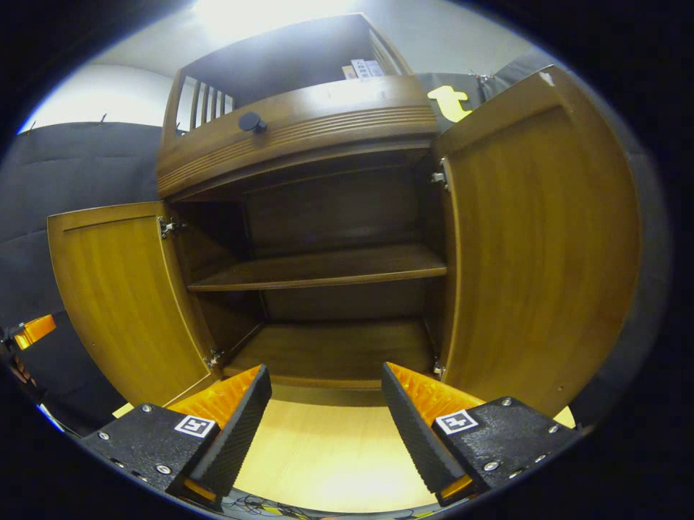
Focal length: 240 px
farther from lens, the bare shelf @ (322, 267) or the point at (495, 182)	the bare shelf @ (322, 267)
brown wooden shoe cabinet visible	yes
